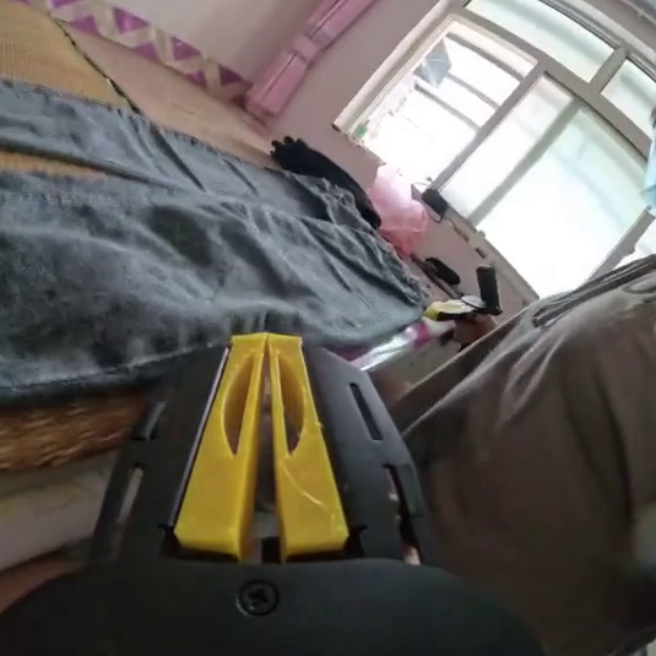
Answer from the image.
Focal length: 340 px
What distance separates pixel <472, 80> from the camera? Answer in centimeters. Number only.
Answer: 238.3
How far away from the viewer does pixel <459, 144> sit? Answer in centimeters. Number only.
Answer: 249.5
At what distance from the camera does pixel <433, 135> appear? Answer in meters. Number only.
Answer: 2.573
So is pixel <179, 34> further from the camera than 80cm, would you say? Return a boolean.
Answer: True
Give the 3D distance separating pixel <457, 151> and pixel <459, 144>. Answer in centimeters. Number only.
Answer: 7.5
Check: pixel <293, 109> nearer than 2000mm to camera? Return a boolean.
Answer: False
